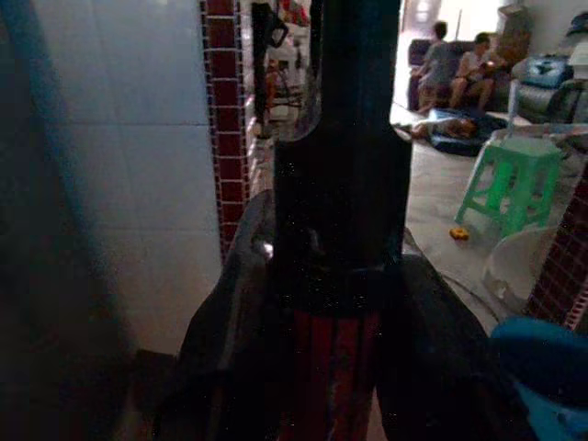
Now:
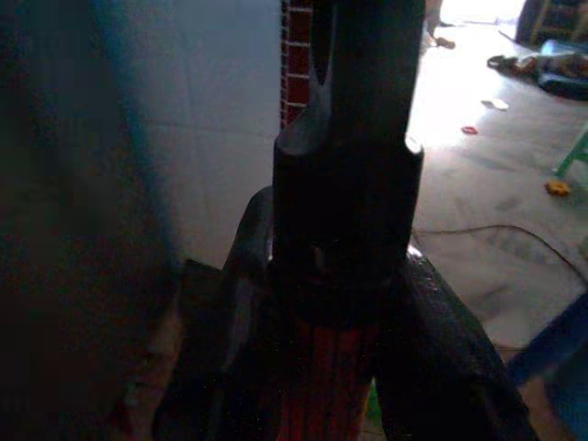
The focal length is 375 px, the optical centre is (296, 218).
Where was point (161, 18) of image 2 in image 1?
[106, 145]
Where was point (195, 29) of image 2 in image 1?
[137, 152]
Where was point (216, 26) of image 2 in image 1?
[156, 148]
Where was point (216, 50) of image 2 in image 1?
[157, 166]
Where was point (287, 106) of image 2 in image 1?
[222, 204]
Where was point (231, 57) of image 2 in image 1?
[170, 170]
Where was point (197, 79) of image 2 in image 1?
[142, 189]
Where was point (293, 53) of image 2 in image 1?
[223, 164]
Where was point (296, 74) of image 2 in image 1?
[227, 180]
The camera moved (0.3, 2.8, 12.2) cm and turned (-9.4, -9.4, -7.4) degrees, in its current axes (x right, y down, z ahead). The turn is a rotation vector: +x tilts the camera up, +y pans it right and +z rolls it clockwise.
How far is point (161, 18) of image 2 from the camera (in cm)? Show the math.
Same point in image 1: (106, 145)
Lens distortion: small
Corrected for the turn = (106, 145) rotated by (9.4, 9.4, 7.4) degrees = (185, 65)
Shift in y = 65 − 18 = 47 px
Pixels from centre = 65 − 218 = -153 px
Depth = (focal length × move down − pixels from centre × move ahead) ÷ shift = (375 × 2.8 − (-153) × 12.2) ÷ 47 = (1050 − (-1866.6)) ÷ 47 = 2916.6 ÷ 47 = 62.1 cm
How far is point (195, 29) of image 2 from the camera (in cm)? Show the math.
Same point in image 1: (137, 152)
Lens distortion: small
Corrected for the turn = (137, 152) rotated by (9.4, 9.4, 7.4) degrees = (213, 75)
Shift in y = 75 − 29 = 46 px
Pixels from centre = 75 − 218 = -143 px
Depth = (focal length × move down − pixels from centre × move ahead) ÷ shift = (375 × 2.8 − (-143) × 12.2) ÷ 46 = (1050 − (-1744.6)) ÷ 46 = 2794.6 ÷ 46 = 60.8 cm
